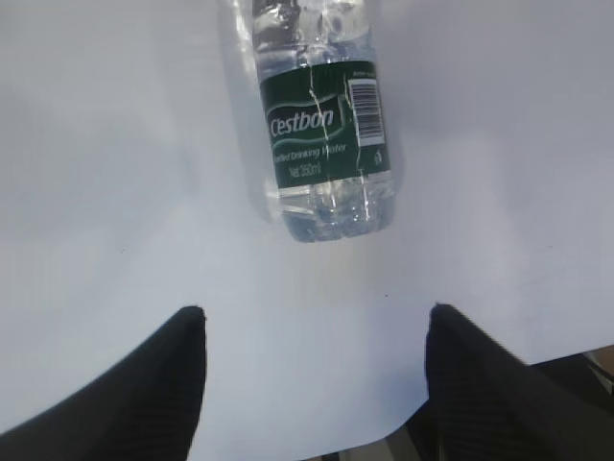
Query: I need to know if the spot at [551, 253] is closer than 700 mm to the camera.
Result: Yes.
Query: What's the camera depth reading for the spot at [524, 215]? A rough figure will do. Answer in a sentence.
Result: It's roughly 286 mm from the lens.
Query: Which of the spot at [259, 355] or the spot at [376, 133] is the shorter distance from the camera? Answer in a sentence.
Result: The closer one is the spot at [376, 133].
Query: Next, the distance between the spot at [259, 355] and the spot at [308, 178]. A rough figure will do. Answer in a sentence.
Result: It comes to 123 mm.
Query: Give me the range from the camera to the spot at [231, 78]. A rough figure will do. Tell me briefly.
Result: About 268 mm from the camera.
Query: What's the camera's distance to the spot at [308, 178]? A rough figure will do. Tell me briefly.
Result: 223 mm, roughly.
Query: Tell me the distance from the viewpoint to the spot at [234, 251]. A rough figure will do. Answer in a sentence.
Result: I'd estimate 278 mm.
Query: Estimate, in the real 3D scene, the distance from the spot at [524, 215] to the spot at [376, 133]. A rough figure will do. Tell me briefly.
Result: Just about 120 mm.
